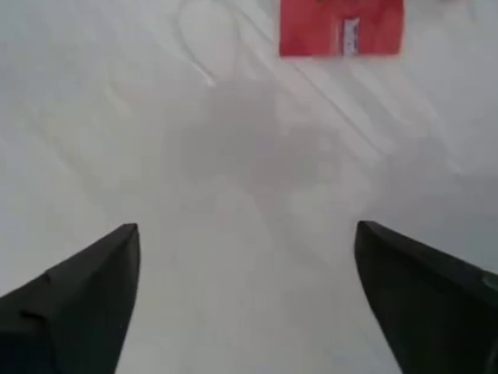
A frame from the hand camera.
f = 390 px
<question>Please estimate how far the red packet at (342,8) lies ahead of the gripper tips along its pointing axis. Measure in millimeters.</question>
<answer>118 millimeters.</answer>
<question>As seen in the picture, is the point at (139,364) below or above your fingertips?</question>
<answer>Below.</answer>
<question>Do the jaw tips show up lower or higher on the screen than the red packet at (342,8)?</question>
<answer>Lower.</answer>
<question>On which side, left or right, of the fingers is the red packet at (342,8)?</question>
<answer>Right.</answer>
